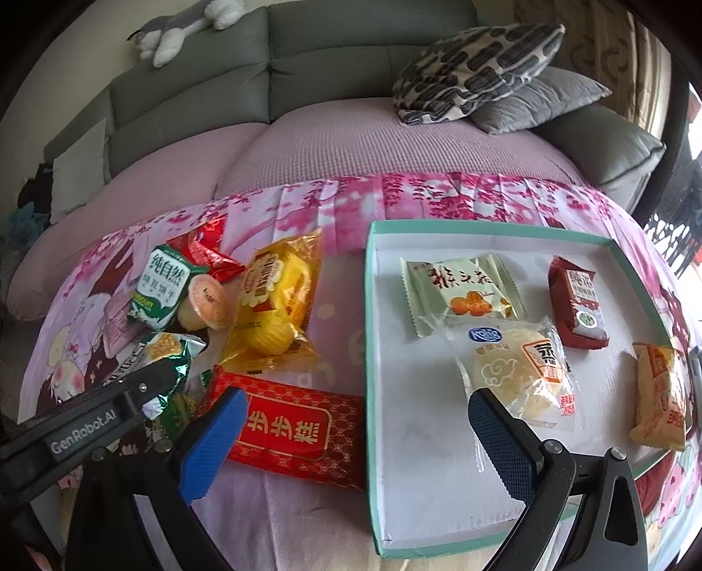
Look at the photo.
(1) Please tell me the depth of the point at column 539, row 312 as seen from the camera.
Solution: 18.6 cm
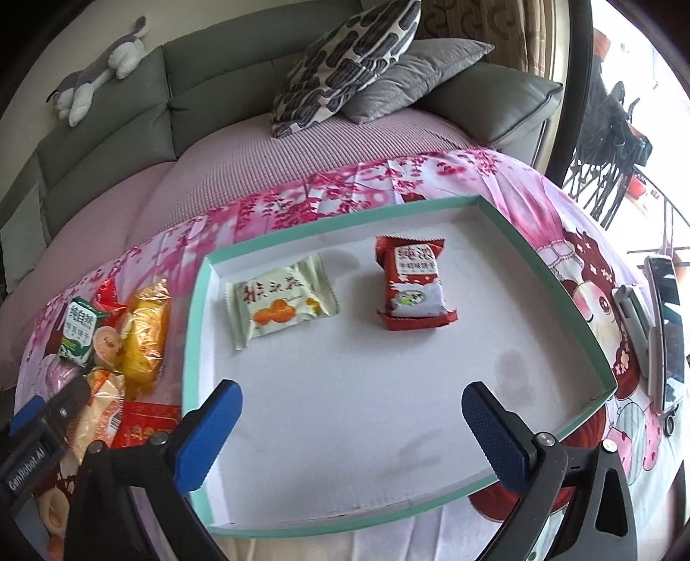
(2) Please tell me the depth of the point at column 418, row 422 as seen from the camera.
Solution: 15.4 cm
